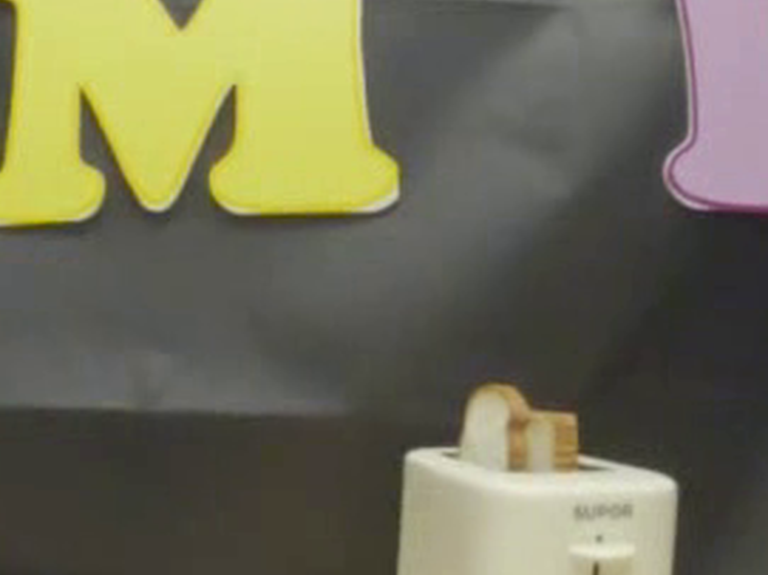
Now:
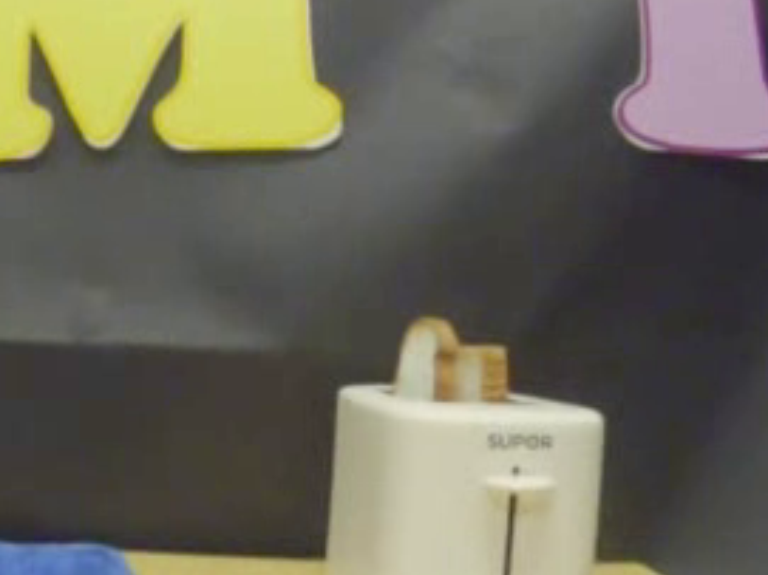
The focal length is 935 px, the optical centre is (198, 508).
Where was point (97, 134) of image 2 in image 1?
[152, 197]
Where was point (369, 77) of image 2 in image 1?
[424, 139]
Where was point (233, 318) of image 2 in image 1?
[295, 383]
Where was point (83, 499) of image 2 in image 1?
[146, 562]
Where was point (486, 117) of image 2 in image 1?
[540, 178]
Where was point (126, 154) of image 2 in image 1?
[181, 217]
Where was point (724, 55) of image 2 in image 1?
[766, 111]
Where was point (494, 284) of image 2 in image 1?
[551, 345]
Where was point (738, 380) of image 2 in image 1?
out of view
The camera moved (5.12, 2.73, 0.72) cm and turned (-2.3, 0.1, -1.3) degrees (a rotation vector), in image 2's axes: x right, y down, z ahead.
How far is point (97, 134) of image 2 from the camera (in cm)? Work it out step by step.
In image 1: (152, 197)
Lens distortion: too large to triangulate
Depth ≈ 71.8 cm
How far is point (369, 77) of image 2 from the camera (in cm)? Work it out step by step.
In image 1: (424, 139)
Lens distortion: too large to triangulate
Depth ≈ 65.9 cm
